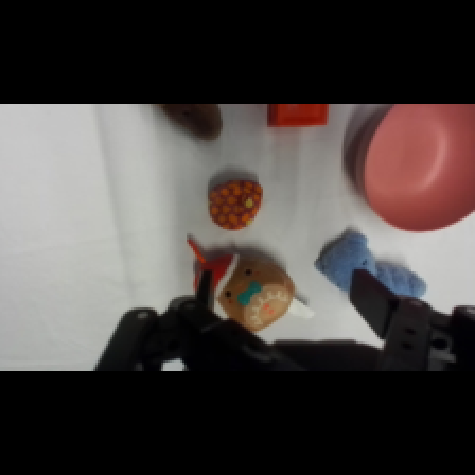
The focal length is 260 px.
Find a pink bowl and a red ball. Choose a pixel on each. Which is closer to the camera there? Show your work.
Pink bowl: at (418, 164), depth ≈ 34.8 cm
Red ball: at (236, 202), depth ≈ 31.1 cm
Comparison: 31.1 < 34.8
Answer: red ball
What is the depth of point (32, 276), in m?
0.375
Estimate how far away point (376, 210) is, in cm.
31.3
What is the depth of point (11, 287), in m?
0.378
